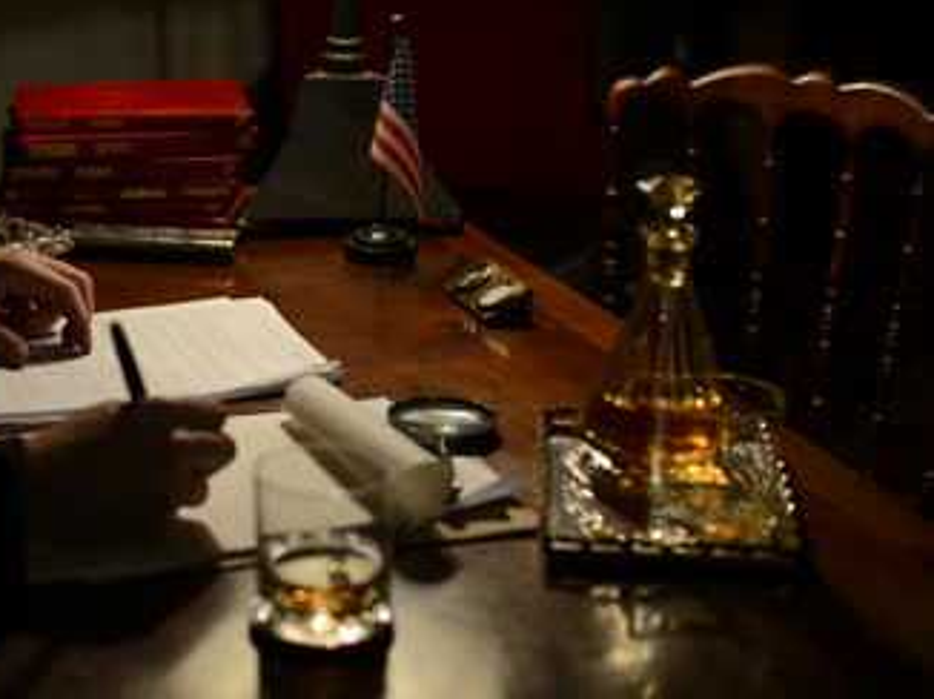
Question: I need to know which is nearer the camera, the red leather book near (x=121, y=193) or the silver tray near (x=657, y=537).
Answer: the silver tray

